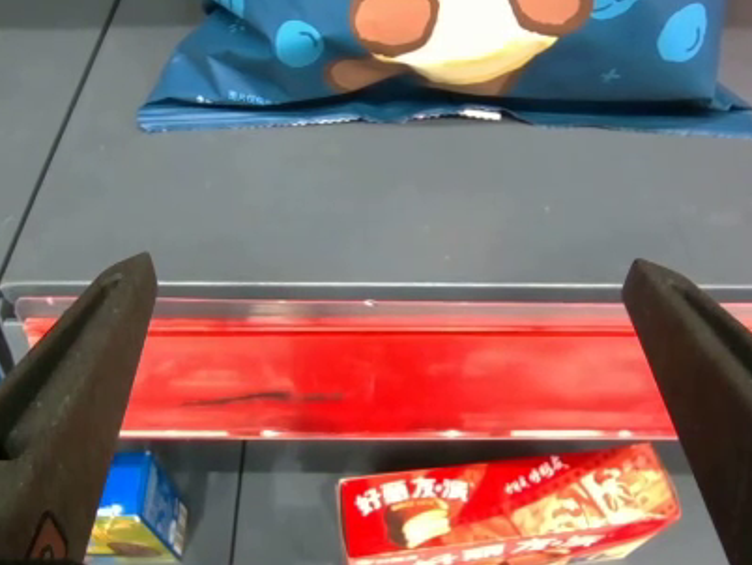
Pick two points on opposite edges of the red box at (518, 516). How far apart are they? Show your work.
True size ≈ 24.0 cm
Opposite edges: (345, 537), (676, 498)
Size in pixels = sqrt((676 - 345)^2 + (537 - 498)^2) = 333 px
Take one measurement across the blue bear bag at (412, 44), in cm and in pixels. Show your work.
True size ≈ 17.5 cm
Opposite edges: (183, 42), (719, 47)
Size in pixels = sqrt((719 - 183)^2 + (47 - 42)^2) = 536 px
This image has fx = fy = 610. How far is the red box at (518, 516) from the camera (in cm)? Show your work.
Distance = focal length * true size / size in pixels = 610 * 24.0 / 333 = 44.0 cm
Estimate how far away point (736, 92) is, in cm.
22.6
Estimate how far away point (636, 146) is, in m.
0.208
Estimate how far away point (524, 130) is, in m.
0.212
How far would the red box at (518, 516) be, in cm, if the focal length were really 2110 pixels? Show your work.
Distance = focal length * true size / size in pixels = 2110 * 24.0 / 333 = 152.1 cm
